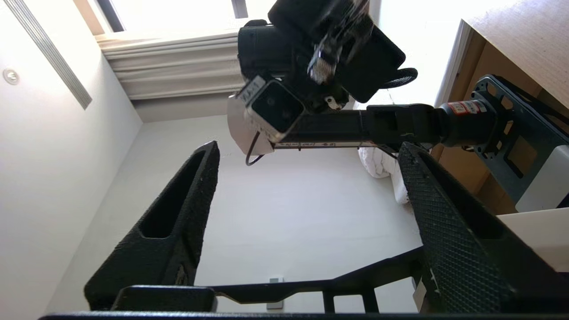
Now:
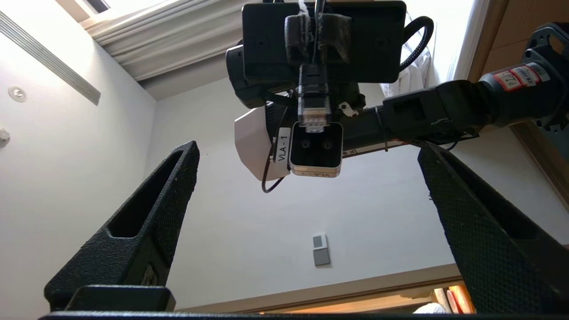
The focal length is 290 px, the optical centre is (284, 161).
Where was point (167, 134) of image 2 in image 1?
[145, 154]
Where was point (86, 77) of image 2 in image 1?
[83, 82]
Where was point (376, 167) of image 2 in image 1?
[343, 220]
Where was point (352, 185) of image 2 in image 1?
[318, 233]
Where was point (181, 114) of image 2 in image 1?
[164, 139]
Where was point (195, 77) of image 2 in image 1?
[187, 109]
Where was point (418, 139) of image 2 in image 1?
[387, 145]
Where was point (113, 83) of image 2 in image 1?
[106, 95]
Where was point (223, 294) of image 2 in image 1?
out of view
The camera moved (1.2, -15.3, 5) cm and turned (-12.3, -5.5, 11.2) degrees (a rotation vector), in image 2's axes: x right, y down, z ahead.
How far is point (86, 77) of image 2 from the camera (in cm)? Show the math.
Same point in image 1: (83, 82)
Lens distortion: small
Corrected for the turn = (83, 82) rotated by (12.3, 5.5, -11.2) degrees = (93, 58)
Disparity in y = 58 - 77 = -19 px
Pixels from centre = 58 - 161 = -103 px
Depth = (focal length * move down - pixels from centre * move ahead) / disparity = (290 * (-15.3) - (-103) * 5) / (-19) = (-4437 - (-515)) / (-19) = -3922 / (-19) = 206.4 cm
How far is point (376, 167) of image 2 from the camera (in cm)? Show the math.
Same point in image 1: (343, 220)
Lens distortion: small
Corrected for the turn = (343, 220) rotated by (12.3, 5.5, -11.2) degrees = (376, 143)
Disparity in y = 143 - 167 = -24 px
Pixels from centre = 143 - 161 = -18 px
Depth = (focal length * move down - pixels from centre * move ahead) / disparity = (290 * (-15.3) - (-18) * 5) / (-24) = (-4437 - (-90)) / (-24) = -4347 / (-24) = 181.1 cm
